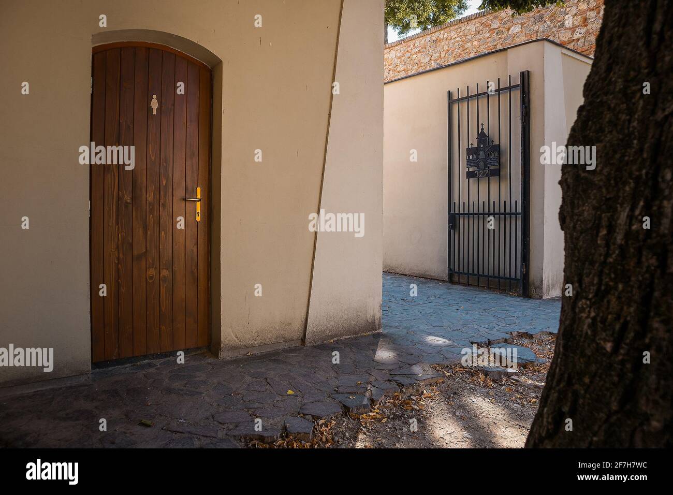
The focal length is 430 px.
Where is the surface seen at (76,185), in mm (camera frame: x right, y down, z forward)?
(-1862, -448, 3059)

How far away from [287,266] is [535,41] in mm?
5306

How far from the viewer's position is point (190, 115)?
369 centimetres

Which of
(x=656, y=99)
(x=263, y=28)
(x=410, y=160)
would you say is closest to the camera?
(x=656, y=99)

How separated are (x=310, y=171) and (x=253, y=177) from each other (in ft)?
1.94

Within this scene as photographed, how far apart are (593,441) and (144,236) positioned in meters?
3.32

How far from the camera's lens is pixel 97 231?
3.28 m

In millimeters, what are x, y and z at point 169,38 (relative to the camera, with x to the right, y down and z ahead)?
(-1344, -1681, 3422)

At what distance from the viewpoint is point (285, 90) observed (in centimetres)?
392

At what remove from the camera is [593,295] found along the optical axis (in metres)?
1.25

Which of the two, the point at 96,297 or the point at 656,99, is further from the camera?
the point at 96,297

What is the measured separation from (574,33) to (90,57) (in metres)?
9.26

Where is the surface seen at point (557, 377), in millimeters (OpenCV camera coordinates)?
(701, 413, 1354)

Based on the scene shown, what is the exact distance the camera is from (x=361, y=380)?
3.23 m

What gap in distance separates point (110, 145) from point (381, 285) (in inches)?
113

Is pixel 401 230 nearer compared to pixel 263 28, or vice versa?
pixel 263 28

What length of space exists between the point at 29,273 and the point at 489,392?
339 centimetres

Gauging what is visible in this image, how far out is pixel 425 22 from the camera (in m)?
11.4

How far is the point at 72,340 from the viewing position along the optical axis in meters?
3.09

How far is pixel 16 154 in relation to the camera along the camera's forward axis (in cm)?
284

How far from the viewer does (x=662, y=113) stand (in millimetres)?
1114
